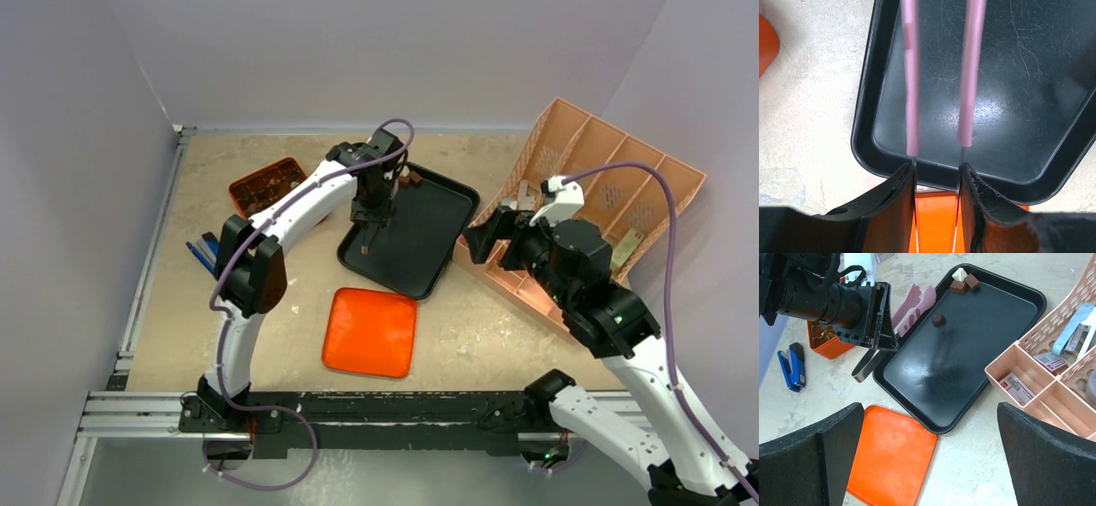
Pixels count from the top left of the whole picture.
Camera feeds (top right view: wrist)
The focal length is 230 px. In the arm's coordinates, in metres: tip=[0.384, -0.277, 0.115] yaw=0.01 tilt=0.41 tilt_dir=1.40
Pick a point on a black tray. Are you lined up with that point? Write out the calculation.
Black tray: pixel (1039, 132)
Going straight down, the gripper lands at: (934, 113)
Offset right in the picture: about 0.118 m
Offset up in the picture: about -0.025 m
Picture right, in the arm's axes = (cos(yaw), sin(yaw)) = (cos(0.01), sin(0.01)) = (1.000, 0.010)
Picture up, in the arm's axes = (-sin(yaw), cos(yaw)) = (-0.010, 1.000)
Move = offset right * picture right + offset up * picture up = 0.118 * (1.000, 0.010) + (-0.025) * (-0.010, 1.000) = (0.118, -0.024) m
Goal = tip + move = (0.384, -0.277) + (0.118, -0.024) = (0.502, -0.301) m
Distance to move = sqrt(0.118^2 + (-0.024)^2) = 0.120 m
Lined up (within 0.02 m)? 0.120 >= 0.02, so no
